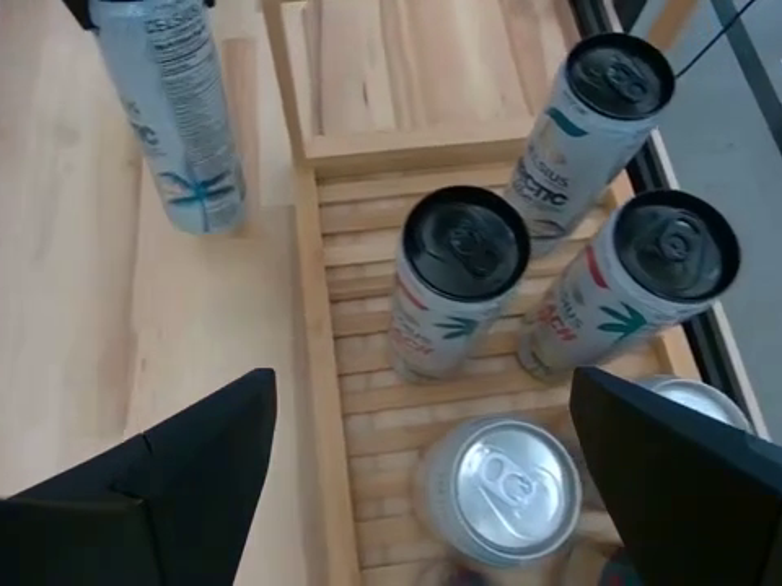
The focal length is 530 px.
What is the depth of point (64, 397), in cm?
35.3
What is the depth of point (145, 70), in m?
0.263
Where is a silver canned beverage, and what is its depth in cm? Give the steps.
Pixel: (647, 277)
Endpoints: (580, 252), (663, 328)
Size in pixels = sqrt((663 - 580)^2 + (328 - 252)^2) = 113 px
Actual size ≈ 5.0 cm
Depth = focal length * actual size / size in pixels = 530 * 5.0 / 113 = 23.5 cm
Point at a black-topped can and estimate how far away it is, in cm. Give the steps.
Pixel: (461, 259)
Endpoints: (398, 278), (511, 291)
Size in pixels = sqrt((511 - 398)^2 + (291 - 278)^2) = 114 px
Actual size ≈ 4.8 cm
Depth = focal length * actual size / size in pixels = 530 * 4.8 / 114 = 22.3 cm
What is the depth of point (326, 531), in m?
0.327
